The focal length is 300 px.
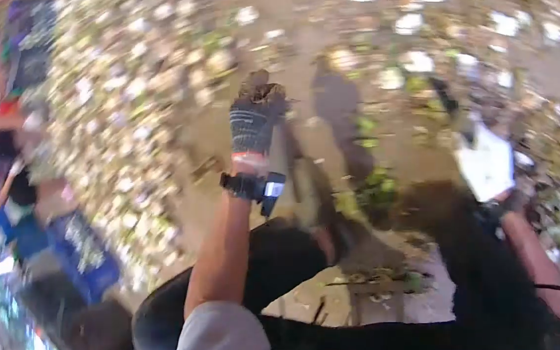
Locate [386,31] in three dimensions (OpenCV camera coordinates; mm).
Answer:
(191, -262, 485)

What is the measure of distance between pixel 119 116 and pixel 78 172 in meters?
0.55

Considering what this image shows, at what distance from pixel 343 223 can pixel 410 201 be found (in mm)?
172

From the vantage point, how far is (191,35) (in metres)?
0.65

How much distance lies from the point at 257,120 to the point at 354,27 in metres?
0.27

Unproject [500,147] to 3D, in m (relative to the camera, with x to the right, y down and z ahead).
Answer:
(0.310, -0.031, 0.345)

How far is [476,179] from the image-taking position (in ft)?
1.18

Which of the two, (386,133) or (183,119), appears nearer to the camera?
(386,133)

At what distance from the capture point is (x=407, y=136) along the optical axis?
1.772 feet

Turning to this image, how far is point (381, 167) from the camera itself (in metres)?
0.59

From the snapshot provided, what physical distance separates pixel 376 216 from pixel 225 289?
1.247 feet

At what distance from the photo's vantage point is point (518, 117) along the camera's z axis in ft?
1.38

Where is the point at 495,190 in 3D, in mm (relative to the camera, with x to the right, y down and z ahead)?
(296, 29, 344)

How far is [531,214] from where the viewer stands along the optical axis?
42.6 cm

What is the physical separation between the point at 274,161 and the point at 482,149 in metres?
0.42

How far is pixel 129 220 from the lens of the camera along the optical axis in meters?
1.12

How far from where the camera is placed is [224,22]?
628 mm

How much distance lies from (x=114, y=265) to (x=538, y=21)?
2029 millimetres

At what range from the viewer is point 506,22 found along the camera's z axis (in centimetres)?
37.4
